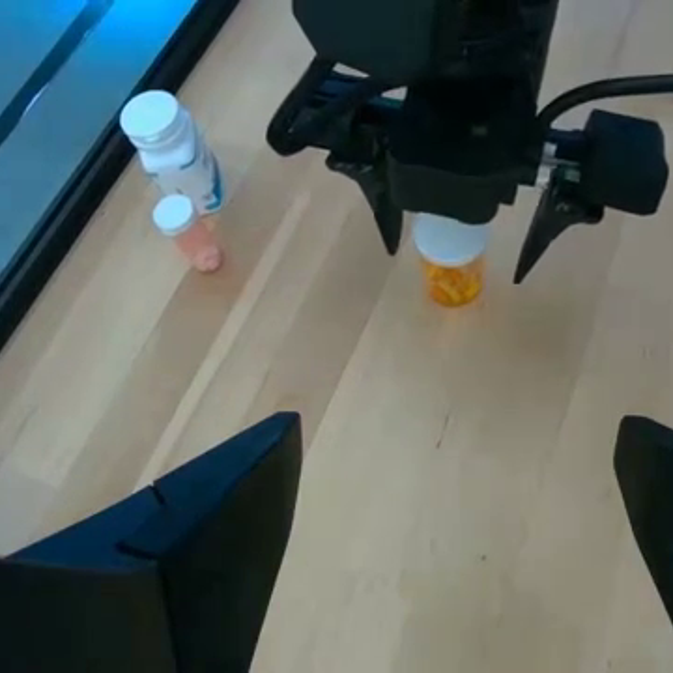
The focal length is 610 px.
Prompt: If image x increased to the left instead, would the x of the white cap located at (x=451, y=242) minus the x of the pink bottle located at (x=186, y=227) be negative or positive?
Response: negative

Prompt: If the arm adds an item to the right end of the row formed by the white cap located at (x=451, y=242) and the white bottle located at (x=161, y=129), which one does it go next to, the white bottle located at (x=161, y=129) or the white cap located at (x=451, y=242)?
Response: the white cap

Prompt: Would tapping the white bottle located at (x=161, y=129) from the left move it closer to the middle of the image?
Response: yes

